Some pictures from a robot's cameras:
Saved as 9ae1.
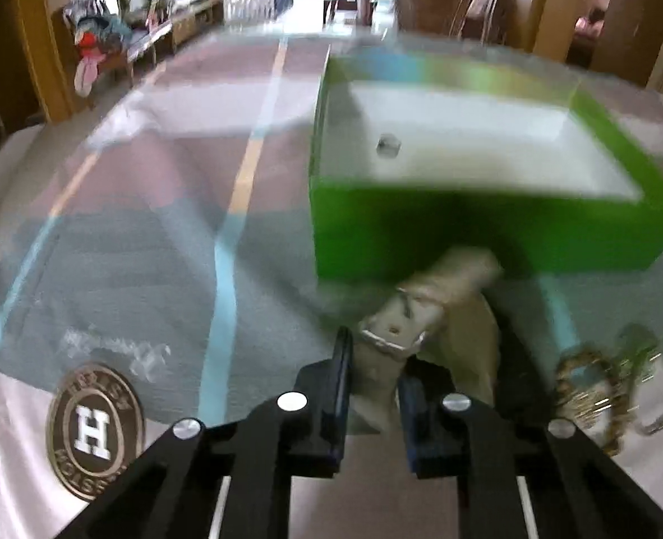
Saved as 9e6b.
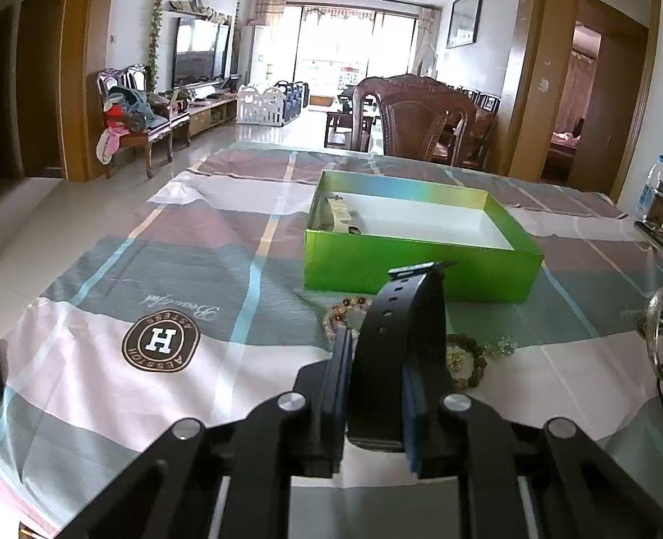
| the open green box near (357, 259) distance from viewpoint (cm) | 35.9 |
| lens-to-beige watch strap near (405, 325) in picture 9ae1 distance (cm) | 11.1 |
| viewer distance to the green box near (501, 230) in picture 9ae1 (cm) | 16.7 |
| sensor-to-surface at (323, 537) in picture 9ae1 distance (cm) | 12.0 |
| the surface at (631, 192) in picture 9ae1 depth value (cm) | 21.3 |
